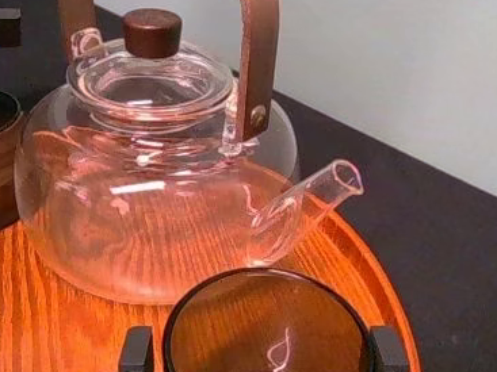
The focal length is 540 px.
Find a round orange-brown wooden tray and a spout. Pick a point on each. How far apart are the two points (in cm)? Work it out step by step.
Round orange-brown wooden tray: at (15, 333), depth ≈ 23.5 cm
Spout: at (283, 222), depth ≈ 22.8 cm
Difference in the image plane ≈ 12.8 cm
Depth difference = 23.5 − 22.8 = 0.7 cm
Straight-line distance = √(difference in the image plane² + depth difference²) = √(12.8² + 0.7²) = 12.8 cm
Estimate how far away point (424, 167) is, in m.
0.386
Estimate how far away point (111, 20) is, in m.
0.629
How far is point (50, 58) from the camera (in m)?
0.518
